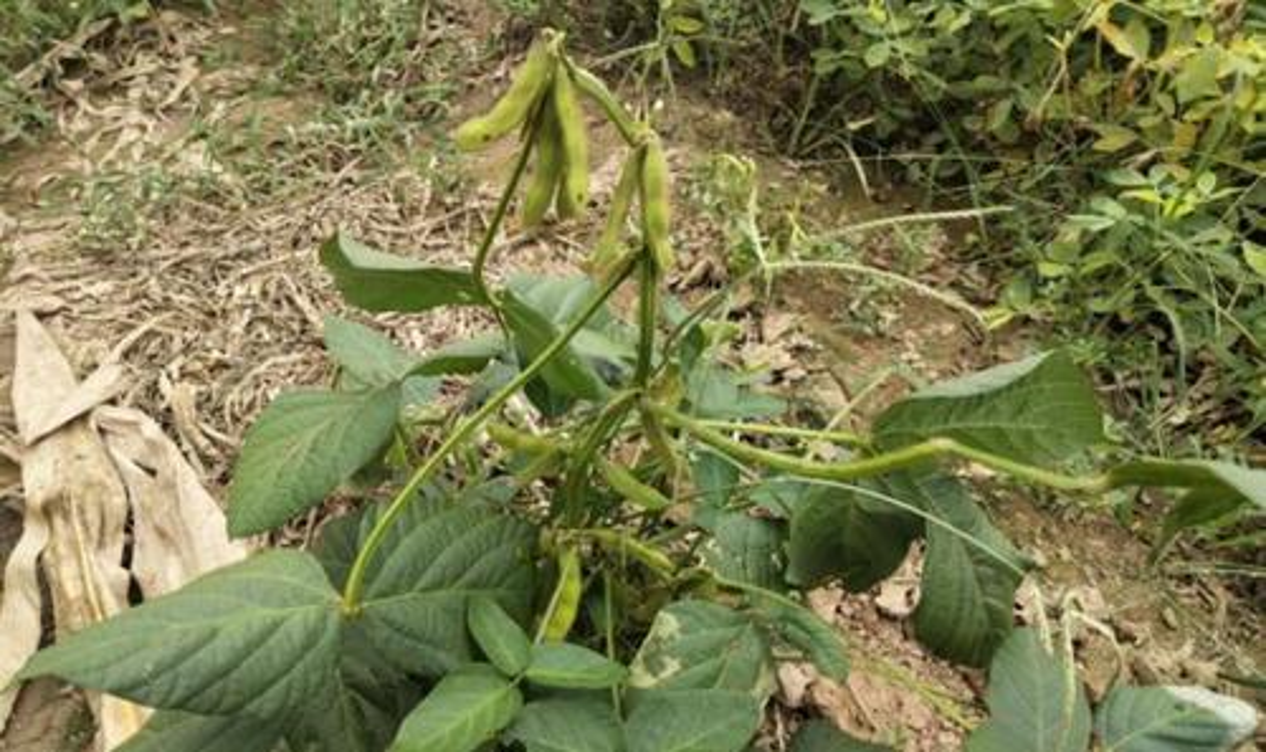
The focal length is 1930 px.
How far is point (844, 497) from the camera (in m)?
0.669
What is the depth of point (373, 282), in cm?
68.7
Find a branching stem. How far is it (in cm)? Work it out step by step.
Location: (464, 436)
Edges: (343, 608), (634, 254)
Size in the image = √((634 - 343)² + (608 - 254)²) = 458 px
Physical size ≈ 14.7 cm
Depth = focal length × physical size / size in the image = 1930 × 14.7 / 458 = 61.9 cm
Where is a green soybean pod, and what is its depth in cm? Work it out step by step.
Location: (570, 148)
Edges: (565, 69), (576, 213)
Size in the image = √((576 - 565)² + (213 - 69)²) = 144 px
Physical size ≈ 4.6 cm
Depth = focal length × physical size / size in the image = 1930 × 4.6 / 144 = 61.7 cm
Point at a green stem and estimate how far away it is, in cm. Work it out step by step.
Location: (877, 459)
Edges: (649, 408), (1110, 484)
Size in the image = √((1110 - 649)² + (484 - 408)²) = 467 px
Physical size ≈ 14.3 cm
Depth = focal length × physical size / size in the image = 1930 × 14.3 / 467 = 59.1 cm
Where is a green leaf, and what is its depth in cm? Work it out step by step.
Location: (213, 644)
Edges: (18, 677), (340, 621)
Size in the image = √((340 - 18)² + (677 - 621)²) = 327 px
Physical size ≈ 10.0 cm
Depth = focal length × physical size / size in the image = 1930 × 10.0 / 327 = 59.0 cm
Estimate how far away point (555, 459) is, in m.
0.701
